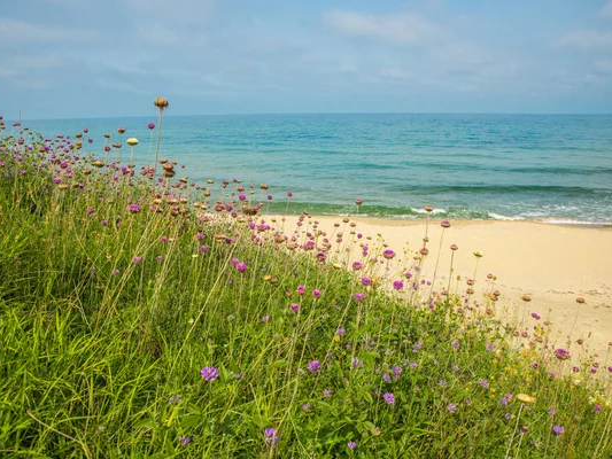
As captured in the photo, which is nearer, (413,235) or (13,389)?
(13,389)

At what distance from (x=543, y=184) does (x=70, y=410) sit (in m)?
24.2

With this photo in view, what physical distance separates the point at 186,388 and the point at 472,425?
5.62ft

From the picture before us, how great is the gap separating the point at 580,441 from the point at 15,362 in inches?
138

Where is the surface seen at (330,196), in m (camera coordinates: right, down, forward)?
(1.07, -1.46, 18.32)

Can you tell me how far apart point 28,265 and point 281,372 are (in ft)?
6.57

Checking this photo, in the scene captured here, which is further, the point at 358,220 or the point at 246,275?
the point at 358,220

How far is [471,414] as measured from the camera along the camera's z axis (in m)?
2.50

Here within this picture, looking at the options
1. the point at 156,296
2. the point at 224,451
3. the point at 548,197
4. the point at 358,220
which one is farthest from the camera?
the point at 548,197

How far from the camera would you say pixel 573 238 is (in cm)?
1192

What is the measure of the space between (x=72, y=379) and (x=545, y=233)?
524 inches

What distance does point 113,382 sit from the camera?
6.88 ft

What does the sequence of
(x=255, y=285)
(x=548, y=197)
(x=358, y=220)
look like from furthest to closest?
(x=548, y=197), (x=358, y=220), (x=255, y=285)

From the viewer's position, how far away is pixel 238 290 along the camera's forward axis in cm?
363

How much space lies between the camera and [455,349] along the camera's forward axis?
3.19 meters

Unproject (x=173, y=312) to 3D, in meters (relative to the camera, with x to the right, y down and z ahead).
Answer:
(-0.97, 0.61, 3.00)

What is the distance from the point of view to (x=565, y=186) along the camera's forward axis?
21.1m

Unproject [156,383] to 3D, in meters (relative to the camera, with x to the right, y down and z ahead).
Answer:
(-0.83, 0.86, 2.27)

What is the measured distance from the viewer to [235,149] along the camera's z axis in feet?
122

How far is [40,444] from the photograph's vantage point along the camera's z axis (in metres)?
1.72

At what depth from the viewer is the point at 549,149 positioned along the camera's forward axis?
37572 mm

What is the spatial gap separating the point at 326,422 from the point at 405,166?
26.6 metres
